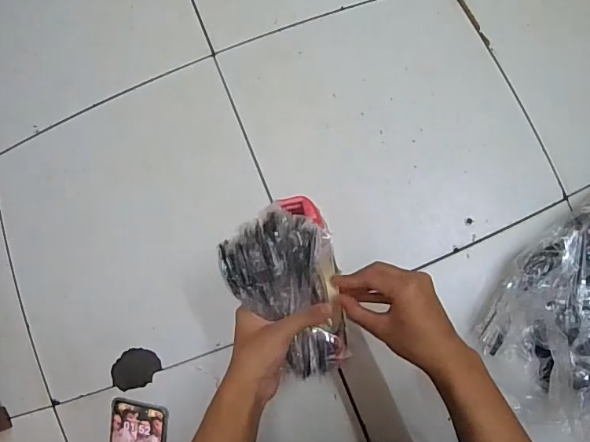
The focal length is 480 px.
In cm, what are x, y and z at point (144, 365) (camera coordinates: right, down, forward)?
(-19.8, 19.2, 59.7)

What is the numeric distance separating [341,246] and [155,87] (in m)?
0.360

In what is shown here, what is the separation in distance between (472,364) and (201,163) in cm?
43.5

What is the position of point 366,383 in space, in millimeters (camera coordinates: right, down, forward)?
(93, 208, 592)

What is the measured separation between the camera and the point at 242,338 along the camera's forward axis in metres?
0.458

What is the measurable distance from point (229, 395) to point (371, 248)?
288 millimetres

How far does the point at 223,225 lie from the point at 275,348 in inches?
9.10

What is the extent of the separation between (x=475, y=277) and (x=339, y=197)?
8.39 inches

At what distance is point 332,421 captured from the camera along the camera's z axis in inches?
22.84

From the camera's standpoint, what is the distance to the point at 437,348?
1.298ft

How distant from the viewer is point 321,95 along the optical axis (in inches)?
26.11

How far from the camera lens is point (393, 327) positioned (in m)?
0.420

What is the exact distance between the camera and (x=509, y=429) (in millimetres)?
363

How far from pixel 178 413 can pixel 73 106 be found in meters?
0.479

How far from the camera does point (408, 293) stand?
0.399 metres

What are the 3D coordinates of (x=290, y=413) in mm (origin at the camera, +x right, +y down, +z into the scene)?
(-6, 246, 584)

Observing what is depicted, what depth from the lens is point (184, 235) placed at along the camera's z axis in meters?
0.631

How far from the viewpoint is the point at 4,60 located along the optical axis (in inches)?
27.48
